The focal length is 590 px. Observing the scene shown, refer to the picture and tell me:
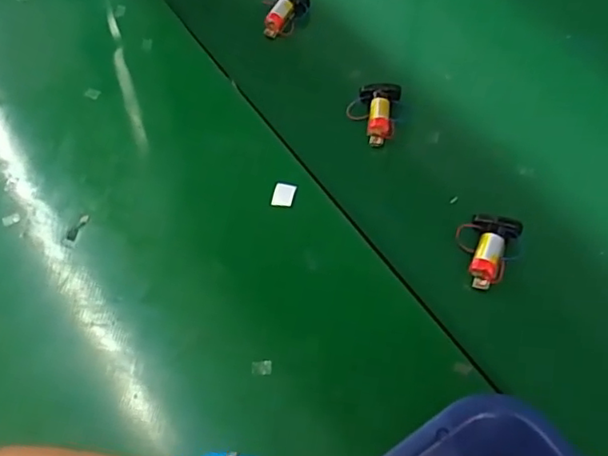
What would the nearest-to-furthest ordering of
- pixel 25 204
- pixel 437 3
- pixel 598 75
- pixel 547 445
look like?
1. pixel 547 445
2. pixel 25 204
3. pixel 598 75
4. pixel 437 3

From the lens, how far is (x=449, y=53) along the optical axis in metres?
0.514

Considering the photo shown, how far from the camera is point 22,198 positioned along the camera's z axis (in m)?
0.446

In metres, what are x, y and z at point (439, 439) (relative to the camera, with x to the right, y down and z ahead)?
(0.072, 0.113, 0.315)

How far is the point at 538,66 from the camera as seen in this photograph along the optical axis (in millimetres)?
497

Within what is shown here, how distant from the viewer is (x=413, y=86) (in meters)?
0.502

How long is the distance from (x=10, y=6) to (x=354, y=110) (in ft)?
1.154

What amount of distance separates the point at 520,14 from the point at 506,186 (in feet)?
0.626

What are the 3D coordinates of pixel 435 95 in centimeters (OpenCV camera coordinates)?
(11.0, -11.1, 49.4)

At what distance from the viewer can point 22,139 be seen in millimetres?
474

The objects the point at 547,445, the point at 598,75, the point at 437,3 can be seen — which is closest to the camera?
the point at 547,445

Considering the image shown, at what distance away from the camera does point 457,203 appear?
437 mm

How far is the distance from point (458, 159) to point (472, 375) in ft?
0.553

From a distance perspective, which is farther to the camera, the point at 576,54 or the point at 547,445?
the point at 576,54

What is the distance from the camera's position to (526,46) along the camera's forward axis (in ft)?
1.675

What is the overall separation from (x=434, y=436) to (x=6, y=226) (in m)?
0.333

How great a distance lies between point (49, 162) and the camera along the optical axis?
0.467 metres

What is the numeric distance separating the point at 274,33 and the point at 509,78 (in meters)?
0.209

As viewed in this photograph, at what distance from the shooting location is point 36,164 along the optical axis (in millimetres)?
464

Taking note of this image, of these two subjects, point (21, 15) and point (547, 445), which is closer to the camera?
point (547, 445)

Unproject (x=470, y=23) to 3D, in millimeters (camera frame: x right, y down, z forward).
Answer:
(149, -183, 529)

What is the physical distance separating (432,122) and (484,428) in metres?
0.249

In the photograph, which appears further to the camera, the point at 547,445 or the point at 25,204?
the point at 25,204
